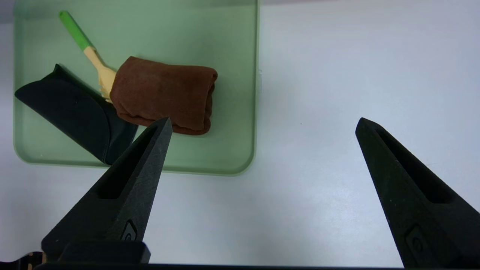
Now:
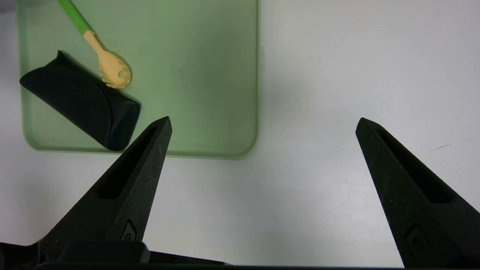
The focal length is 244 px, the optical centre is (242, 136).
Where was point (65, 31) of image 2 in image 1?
[64, 45]
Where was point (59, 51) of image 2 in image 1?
[57, 65]
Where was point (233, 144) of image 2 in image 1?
[230, 160]
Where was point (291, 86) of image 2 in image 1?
[286, 106]
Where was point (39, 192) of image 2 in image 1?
[28, 206]
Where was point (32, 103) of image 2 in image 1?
[25, 115]
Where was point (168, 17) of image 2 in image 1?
[169, 37]
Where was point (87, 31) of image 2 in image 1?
[87, 47]
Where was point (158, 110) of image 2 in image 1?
hidden
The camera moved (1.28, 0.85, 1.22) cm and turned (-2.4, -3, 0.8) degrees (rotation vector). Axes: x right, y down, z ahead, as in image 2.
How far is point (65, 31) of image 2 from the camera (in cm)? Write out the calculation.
Same point in image 1: (64, 45)
Lens distortion: small
Corrected for the turn = (64, 45) rotated by (2.4, 3, -0.8) degrees = (79, 39)
Disparity in x = 79 - 65 = 14 px
Pixels from centre = 79 - 242 = -163 px
Depth = (focal length * move right - pixels from centre * move ahead) / disparity = (244 * 1.28 - (-163) * 1.22) / 14 = (312.32 - (-198.86)) / 14 = 511.18 / 14 = 36.5 cm
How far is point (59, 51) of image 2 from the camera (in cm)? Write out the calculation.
Same point in image 1: (57, 65)
Lens distortion: small
Corrected for the turn = (57, 65) rotated by (2.4, 3, -0.8) degrees = (73, 59)
Disparity in x = 73 - 59 = 14 px
Pixels from centre = 73 - 242 = -169 px
Depth = (focal length * move right - pixels from centre * move ahead) / disparity = (244 * 1.28 - (-169) * 1.22) / 14 = (312.32 - (-206.18)) / 14 = 518.5 / 14 = 37.0 cm
